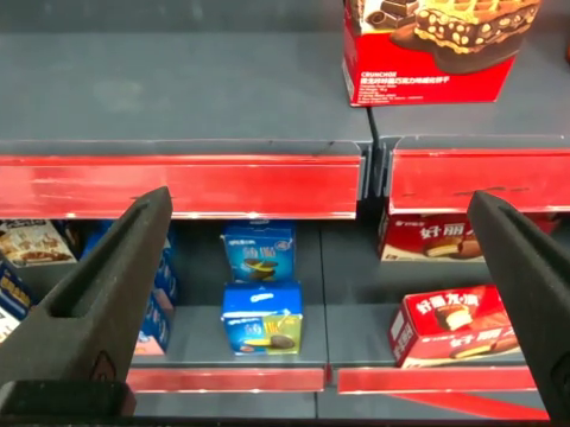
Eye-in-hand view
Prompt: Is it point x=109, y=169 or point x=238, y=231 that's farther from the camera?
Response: point x=238, y=231

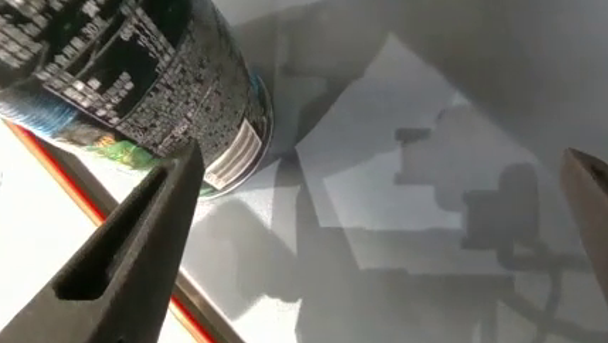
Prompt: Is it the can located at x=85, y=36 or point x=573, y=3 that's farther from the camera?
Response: point x=573, y=3

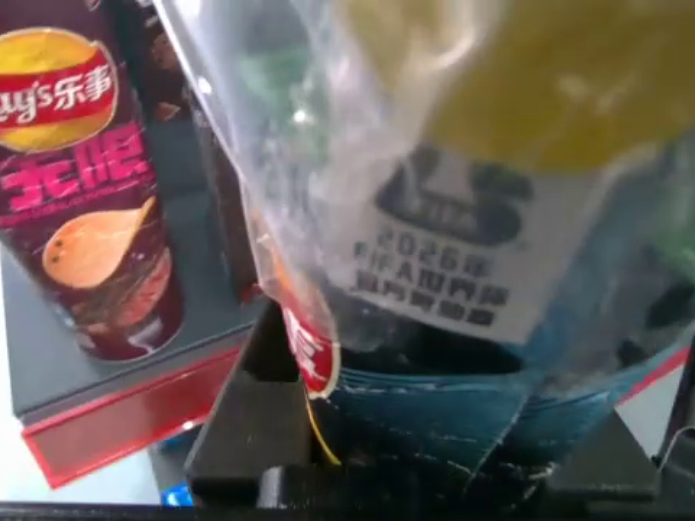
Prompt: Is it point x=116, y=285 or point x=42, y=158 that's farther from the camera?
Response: point x=116, y=285

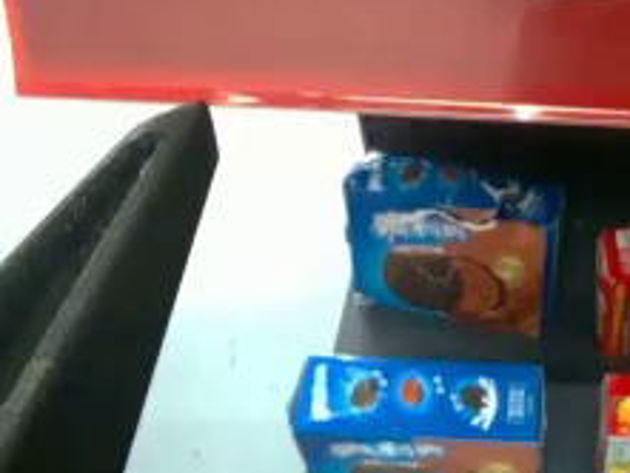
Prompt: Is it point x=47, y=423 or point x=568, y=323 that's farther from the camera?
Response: point x=568, y=323

